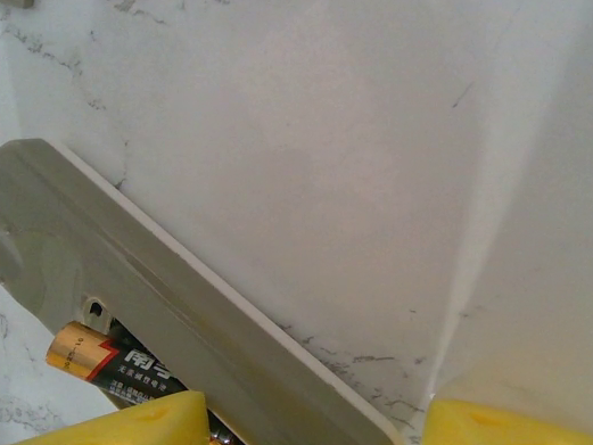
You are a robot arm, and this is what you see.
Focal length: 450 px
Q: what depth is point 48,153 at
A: About 12.1 centimetres.
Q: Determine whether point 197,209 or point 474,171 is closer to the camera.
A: Point 474,171.
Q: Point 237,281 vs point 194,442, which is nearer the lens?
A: Point 194,442.
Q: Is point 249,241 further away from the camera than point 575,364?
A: Yes.
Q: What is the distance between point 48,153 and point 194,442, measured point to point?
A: About 8.5 centimetres.
